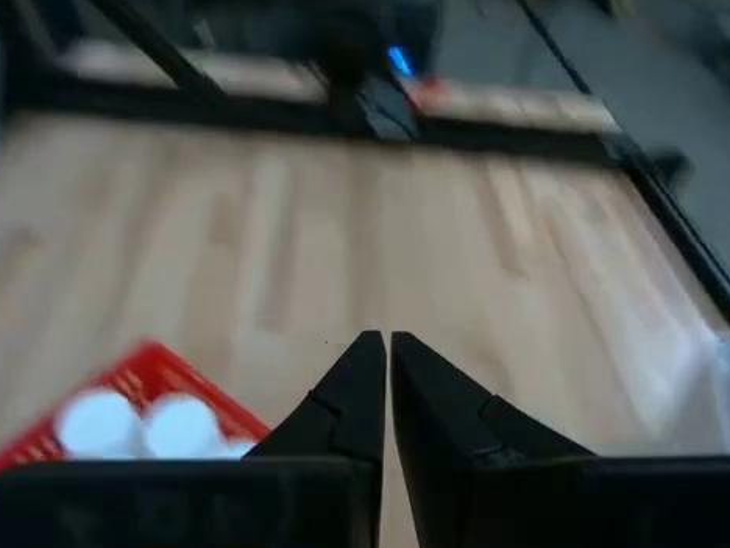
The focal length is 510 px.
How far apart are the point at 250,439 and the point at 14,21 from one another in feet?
1.649

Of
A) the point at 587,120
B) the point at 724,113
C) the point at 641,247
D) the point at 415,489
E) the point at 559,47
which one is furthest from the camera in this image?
the point at 559,47

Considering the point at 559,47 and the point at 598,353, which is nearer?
the point at 598,353

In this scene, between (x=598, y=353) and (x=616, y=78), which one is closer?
(x=598, y=353)

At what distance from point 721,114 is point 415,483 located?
3.703 m

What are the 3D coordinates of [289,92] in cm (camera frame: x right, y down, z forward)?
(-9.5, -22.7, 63.3)

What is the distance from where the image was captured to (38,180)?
0.482 meters

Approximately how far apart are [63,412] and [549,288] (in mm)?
402

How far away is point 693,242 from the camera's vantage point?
537 mm

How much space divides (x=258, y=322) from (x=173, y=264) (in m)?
0.096

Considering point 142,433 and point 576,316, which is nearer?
point 142,433

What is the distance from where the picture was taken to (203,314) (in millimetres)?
401

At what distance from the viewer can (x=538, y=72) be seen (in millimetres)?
2845

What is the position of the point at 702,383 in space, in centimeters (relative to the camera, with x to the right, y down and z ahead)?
(17.3, 5.6, 26.5)

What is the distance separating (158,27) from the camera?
52.9cm

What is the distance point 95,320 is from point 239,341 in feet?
0.362

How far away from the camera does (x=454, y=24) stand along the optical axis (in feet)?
10.395

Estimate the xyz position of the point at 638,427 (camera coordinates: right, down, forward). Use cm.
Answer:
(20.6, 11.5, 38.7)

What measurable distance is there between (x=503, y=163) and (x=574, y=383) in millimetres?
307

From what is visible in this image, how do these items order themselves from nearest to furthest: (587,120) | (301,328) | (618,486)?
(618,486)
(301,328)
(587,120)

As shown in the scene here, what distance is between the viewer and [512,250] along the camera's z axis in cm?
51.0

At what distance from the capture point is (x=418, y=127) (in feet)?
2.014

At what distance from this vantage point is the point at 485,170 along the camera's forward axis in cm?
60.5
